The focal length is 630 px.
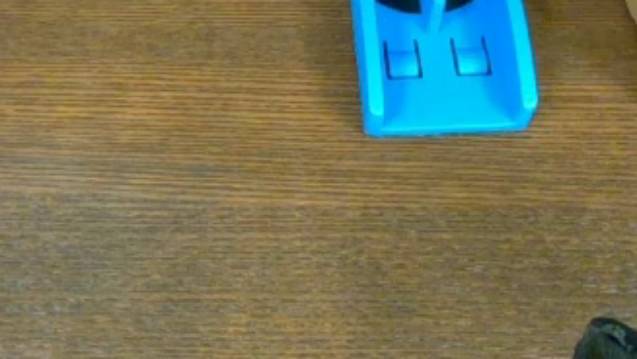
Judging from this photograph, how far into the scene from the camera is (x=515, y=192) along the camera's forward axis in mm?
201

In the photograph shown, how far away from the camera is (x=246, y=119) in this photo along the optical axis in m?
0.209

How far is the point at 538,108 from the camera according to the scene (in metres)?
0.214

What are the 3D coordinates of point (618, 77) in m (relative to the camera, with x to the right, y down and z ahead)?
(0.101, -0.035, 0.219)

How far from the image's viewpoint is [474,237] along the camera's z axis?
0.640 ft

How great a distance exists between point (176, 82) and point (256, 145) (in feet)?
0.123

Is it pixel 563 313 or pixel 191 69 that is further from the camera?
pixel 191 69

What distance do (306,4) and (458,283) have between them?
0.365 ft

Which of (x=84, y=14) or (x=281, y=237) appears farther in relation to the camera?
(x=84, y=14)

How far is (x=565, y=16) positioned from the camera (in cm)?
22.9

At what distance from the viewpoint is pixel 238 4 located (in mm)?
228

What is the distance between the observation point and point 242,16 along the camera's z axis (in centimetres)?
22.6

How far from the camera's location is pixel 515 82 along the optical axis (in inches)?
7.72

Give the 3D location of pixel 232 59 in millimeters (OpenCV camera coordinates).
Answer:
(-30, -42, 219)

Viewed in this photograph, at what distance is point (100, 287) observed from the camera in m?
0.185

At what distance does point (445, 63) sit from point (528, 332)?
0.085 meters

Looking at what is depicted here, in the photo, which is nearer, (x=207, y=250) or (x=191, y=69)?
(x=207, y=250)

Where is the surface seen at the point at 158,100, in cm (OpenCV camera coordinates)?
(-5.5, -2.7, 21.1)

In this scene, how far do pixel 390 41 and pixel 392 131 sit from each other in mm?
32

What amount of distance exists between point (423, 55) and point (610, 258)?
83mm

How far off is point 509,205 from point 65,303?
5.36 inches
